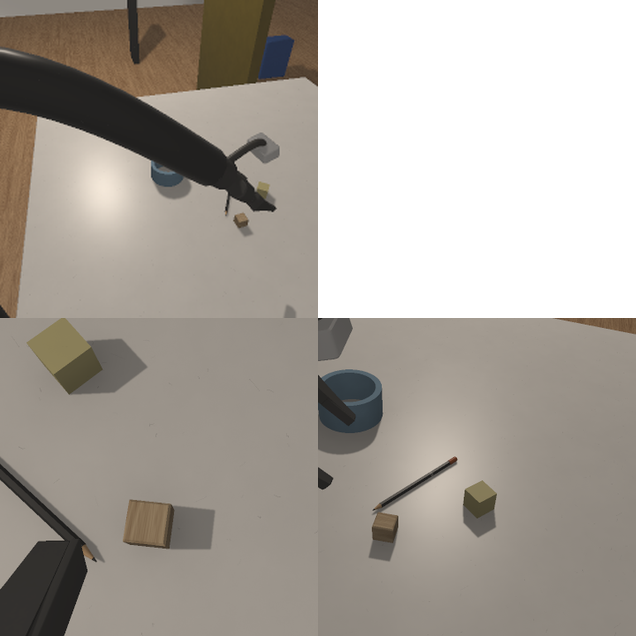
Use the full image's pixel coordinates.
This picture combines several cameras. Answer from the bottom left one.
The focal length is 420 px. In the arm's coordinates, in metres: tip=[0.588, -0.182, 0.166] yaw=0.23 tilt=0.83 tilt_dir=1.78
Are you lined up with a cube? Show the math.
Cube: pixel (148, 524)
Going straight down, the gripper lands at: (231, 571)
Error right in the picture ≈ -0.048 m
Error up in the picture ≈ 0.026 m
Picture right, in the arm's axes = (cos(yaw), sin(yaw)) = (cos(0.23), sin(0.23)) = (0.974, 0.228)
Picture up, in the arm's axes = (-sin(yaw), cos(yaw)) = (-0.228, 0.974)
Move = error right · picture right + error up · picture up = -0.048 · (0.974, 0.228) + 0.026 · (-0.228, 0.974) = (-0.053, 0.014) m
Goal = tip + move = (0.588, -0.182) + (-0.053, 0.014) = (0.535, -0.168) m
Length of the move = √((-0.053)² + 0.014²) = 0.055 m
Lined up (within 0.02 m)? 0.055 ≥ 0.02, so no
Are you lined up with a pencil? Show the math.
Pencil: pixel (8, 479)
Going straight down, the gripper lands at: (231, 571)
Error right in the picture ≈ -0.139 m
Error up in the picture ≈ 0.055 m
Picture right, in the arm's axes = (cos(yaw), sin(yaw)) = (cos(0.23), sin(0.23)) = (0.974, 0.228)
Picture up, in the arm's axes = (-sin(yaw), cos(yaw)) = (-0.228, 0.974)
Move = error right · picture right + error up · picture up = -0.139 · (0.974, 0.228) + 0.055 · (-0.228, 0.974) = (-0.148, 0.022) m
Goal = tip + move = (0.588, -0.182) + (-0.148, 0.022) = (0.440, -0.160) m
Length of the move = √((-0.148)² + 0.022²) = 0.150 m
Lined up (within 0.02 m)? 0.150 ≥ 0.02, so no
